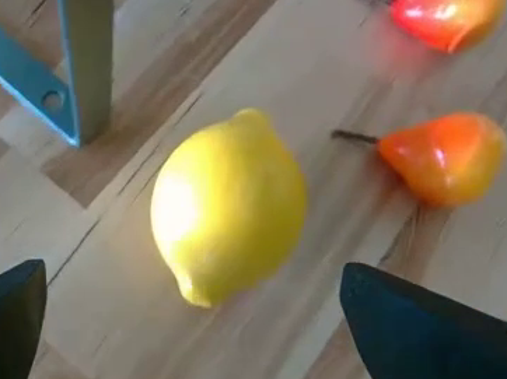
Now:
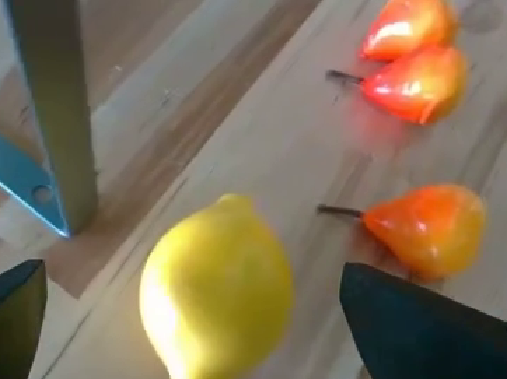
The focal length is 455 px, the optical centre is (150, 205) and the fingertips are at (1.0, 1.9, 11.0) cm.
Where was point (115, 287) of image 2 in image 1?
[125, 197]
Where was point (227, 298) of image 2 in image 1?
[240, 215]
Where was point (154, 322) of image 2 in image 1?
[163, 235]
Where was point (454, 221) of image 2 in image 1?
[473, 152]
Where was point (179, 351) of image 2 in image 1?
[189, 263]
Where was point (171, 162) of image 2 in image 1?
[187, 76]
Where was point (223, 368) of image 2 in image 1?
[230, 282]
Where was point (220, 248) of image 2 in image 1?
[237, 163]
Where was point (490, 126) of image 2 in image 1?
out of view
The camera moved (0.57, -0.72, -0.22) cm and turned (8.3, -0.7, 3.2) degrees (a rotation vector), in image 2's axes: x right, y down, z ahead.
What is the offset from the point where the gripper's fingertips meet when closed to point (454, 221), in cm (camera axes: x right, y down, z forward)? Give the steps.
Same point in image 1: (473, 152)
Lens distortion: small
Without the rotation = (473, 152) rotated by (-8.3, 0.7, -3.2) degrees = (477, 200)
Shift in x = 477 - 454 = 23 px
Pixels from centre = 477 - 150 = 327 px
Depth = (focal length × move right - pixels from centre × move ahead) / shift = (455 × 0.57 - 327 × (-0.22)) / 23 = (259.35 - (-71.94)) / 23 = 331.29 / 23 = 14.4 cm
Right of the camera = (x - centre x) × depth / focal length = (454 - 150) × 14.4 / 455 = 9.6 cm
Down from the camera = (y - centre y) × depth / focal length = (221 - 205) × 14.4 / 455 = 0.5 cm
From the fingertips = (right, down, depth) - fingertips = (9.6, 0.5, 14.4) - (1.0, 1.9, 11.0) = (8.6, -1.4, 3.4) cm
Between the fingers? no
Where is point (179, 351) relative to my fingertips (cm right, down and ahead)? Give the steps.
Same point in image 1: (189, 263)
Lens distortion: small
Without the rotation = (189, 263) rotated by (-8.3, 0.7, -3.2) degrees = (201, 329)
Shift in x = 201 - 179 = 22 px
Pixels from centre = 201 - 150 = 51 px
Depth = (focal length × move right - pixels from centre × move ahead) / shift = (455 × 0.57 - 51 × (-0.22)) / 22 = (259.35 - (-11.22)) / 22 = 270.57 / 22 = 12.3 cm
Right of the camera = (x - centre x) × depth / focal length = (179 - 150) × 12.3 / 455 = 0.8 cm
Down from the camera = (y - centre y) × depth / focal length = (351 - 205) × 12.3 / 455 = 3.9 cm
From the fingertips = (right, down, depth) - fingertips = (0.8, 3.9, 12.3) - (1.0, 1.9, 11.0) = (-0.2, 2.0, 1.3) cm
Between the fingers? no
